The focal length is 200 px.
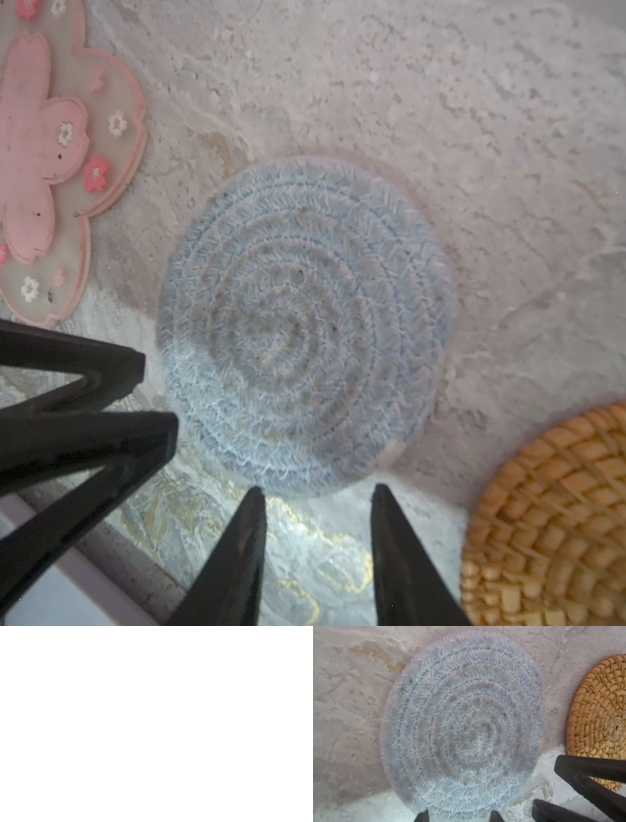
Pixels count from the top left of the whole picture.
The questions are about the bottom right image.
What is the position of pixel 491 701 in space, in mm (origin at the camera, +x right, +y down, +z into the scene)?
(13, -13, 123)

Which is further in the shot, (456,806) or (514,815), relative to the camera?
(514,815)

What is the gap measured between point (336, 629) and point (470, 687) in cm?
7.1

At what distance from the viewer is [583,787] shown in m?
0.129

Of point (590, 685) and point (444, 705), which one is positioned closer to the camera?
point (444, 705)

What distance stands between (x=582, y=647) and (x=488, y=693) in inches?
3.25

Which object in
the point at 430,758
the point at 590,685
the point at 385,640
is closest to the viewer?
the point at 385,640

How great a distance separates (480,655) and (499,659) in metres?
0.013

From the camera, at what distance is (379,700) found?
9.7 cm

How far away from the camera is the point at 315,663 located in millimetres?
83

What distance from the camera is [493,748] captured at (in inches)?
5.15

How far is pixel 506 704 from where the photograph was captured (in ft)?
0.421

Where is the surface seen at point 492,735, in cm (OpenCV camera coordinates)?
(1.4, 0.7, 12.9)

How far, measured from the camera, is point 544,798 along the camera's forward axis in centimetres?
15.9

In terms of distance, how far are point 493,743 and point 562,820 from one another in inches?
2.05

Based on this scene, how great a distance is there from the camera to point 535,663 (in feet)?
0.431

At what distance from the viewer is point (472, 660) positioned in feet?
0.370
